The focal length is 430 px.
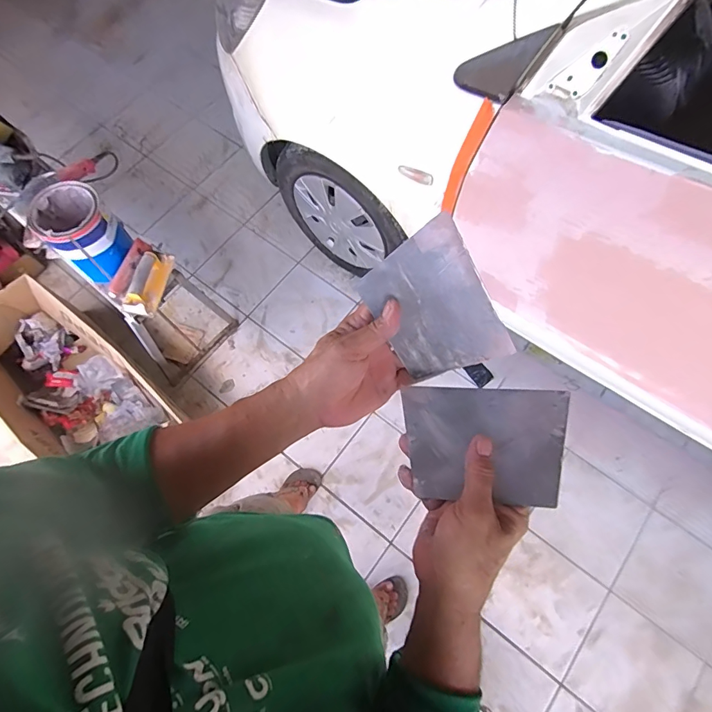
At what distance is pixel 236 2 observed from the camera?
1.063 meters

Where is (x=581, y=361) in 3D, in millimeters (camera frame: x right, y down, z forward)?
(639, 16, 1215)

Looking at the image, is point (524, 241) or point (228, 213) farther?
point (228, 213)

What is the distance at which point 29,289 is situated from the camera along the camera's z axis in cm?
144.1

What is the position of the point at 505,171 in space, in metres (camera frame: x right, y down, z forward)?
(0.297, -0.367, 0.850)

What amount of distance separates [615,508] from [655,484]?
0.165 metres

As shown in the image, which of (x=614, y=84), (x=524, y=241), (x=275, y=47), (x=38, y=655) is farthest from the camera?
(x=275, y=47)

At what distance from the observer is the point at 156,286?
117.3cm

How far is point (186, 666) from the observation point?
0.782 ft

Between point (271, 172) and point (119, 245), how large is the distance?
2.051 feet

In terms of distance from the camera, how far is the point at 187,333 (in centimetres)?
164.1

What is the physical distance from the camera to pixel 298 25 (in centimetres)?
98.1

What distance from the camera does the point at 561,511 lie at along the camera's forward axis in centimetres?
134.5

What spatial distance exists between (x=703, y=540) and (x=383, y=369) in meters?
1.576

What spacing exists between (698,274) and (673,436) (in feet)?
2.763

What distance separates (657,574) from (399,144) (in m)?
1.474

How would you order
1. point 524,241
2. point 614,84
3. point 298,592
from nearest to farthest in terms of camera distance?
point 298,592
point 614,84
point 524,241

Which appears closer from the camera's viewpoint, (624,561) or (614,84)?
(614,84)

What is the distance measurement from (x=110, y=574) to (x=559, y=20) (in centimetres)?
89.0

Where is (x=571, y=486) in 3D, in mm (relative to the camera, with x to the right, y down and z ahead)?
(693, 420, 1376)

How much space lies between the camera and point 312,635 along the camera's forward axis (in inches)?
12.60

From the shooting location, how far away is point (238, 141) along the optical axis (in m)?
1.961
